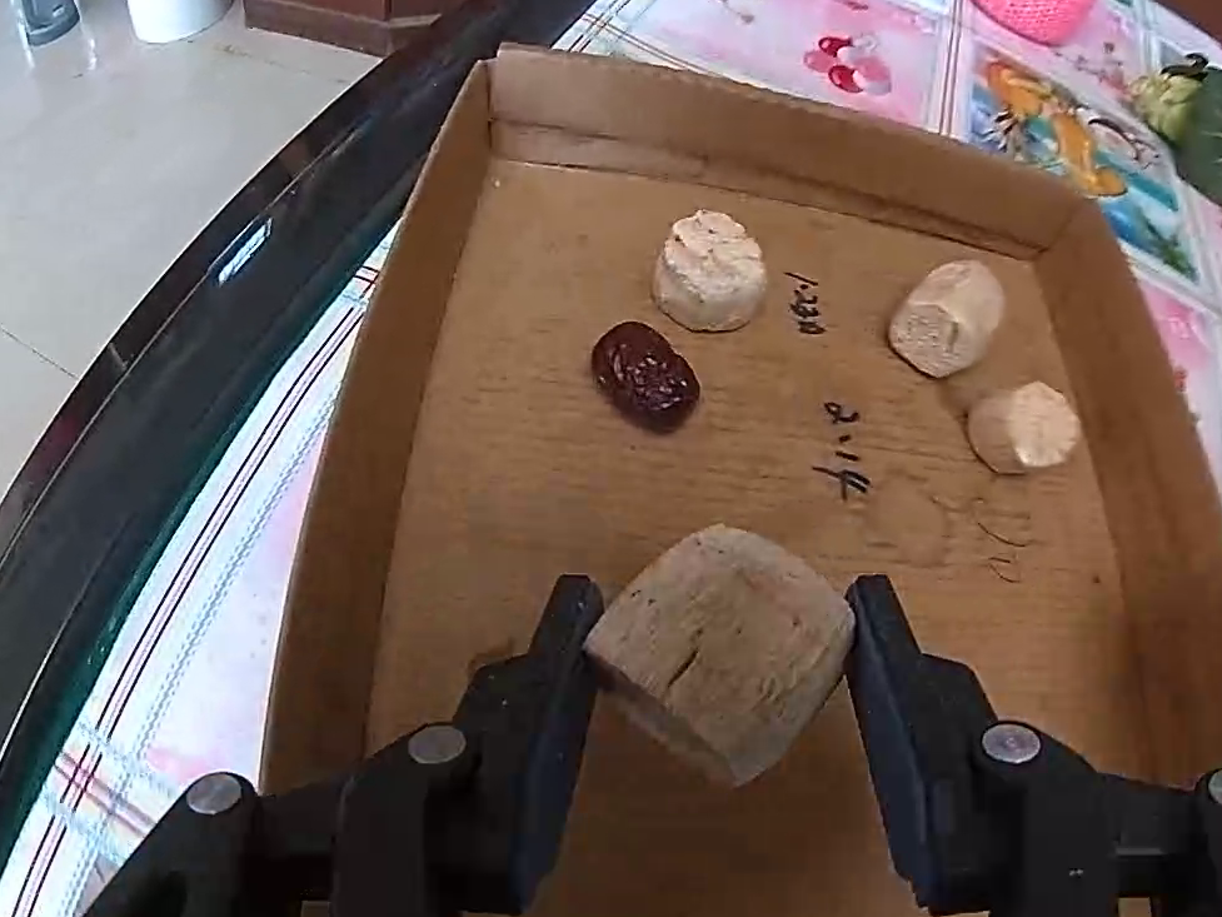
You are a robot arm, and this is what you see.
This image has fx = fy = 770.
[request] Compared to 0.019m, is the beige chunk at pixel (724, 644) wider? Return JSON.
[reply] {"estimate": true}
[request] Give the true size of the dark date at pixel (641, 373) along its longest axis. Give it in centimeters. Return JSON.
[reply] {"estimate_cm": 2.8}
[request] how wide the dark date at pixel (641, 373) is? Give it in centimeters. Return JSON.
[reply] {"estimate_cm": 1.9}
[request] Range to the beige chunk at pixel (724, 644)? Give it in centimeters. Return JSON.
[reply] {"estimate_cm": 10.2}
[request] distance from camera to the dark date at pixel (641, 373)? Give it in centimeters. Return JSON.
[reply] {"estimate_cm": 18.0}
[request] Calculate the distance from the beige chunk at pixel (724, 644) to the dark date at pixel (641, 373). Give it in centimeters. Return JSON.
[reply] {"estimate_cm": 9.0}
